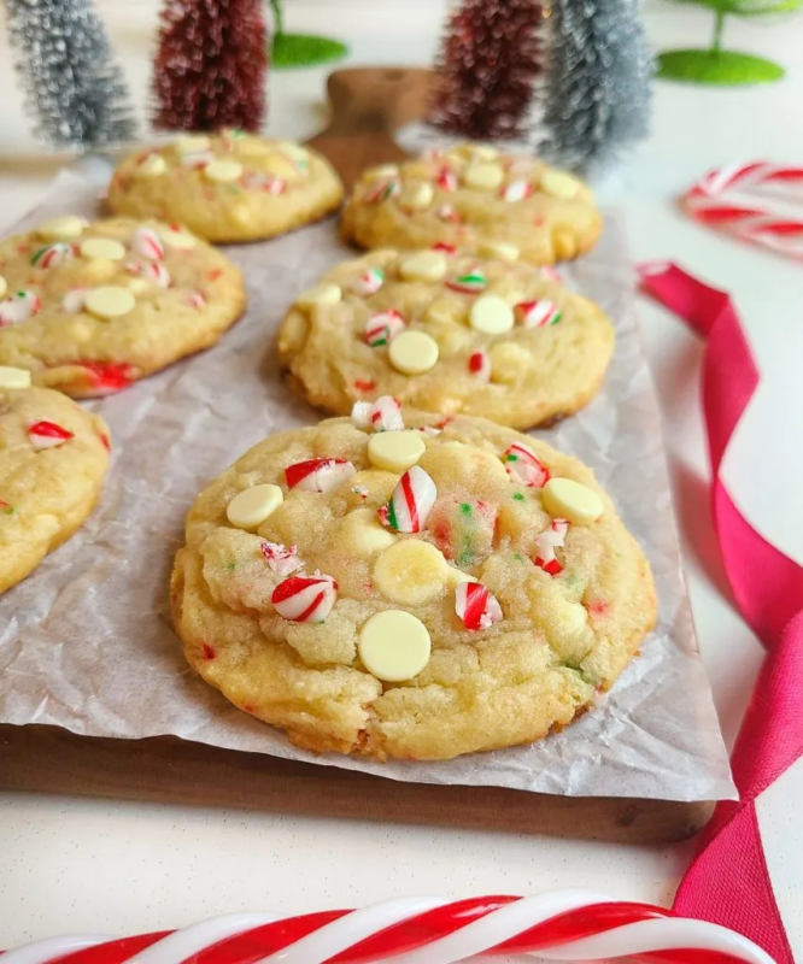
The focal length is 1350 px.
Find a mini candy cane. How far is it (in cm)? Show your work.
Pixel: (318, 474)
Edge pixels: (285, 477), (356, 470)
Size in the image = √((356 - 285)² + (477 - 470)²) = 71 px
Actual size ≈ 1.3 cm
Distance = focal length × actual size / size in the image = 1350 × 1.3 / 71 = 24.7 cm
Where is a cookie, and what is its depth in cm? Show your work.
Pixel: (410, 587)
Edge pixels: (175, 576), (652, 594)
Size in the image = √((652 - 175)² + (594 - 576)²) = 477 px
Actual size ≈ 7.9 cm
Distance = focal length × actual size / size in the image = 1350 × 7.9 / 477 = 22.4 cm
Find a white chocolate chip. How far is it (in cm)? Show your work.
Pixel: (394, 646)
Edge pixels: (364, 624), (423, 668)
Size in the image = √((423 - 364)² + (668 - 624)²) = 74 px
Actual size ≈ 1.2 cm
Distance = focal length × actual size / size in the image = 1350 × 1.2 / 74 = 21.9 cm
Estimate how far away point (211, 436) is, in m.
0.278
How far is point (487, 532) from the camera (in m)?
0.231
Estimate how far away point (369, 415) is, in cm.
25.7
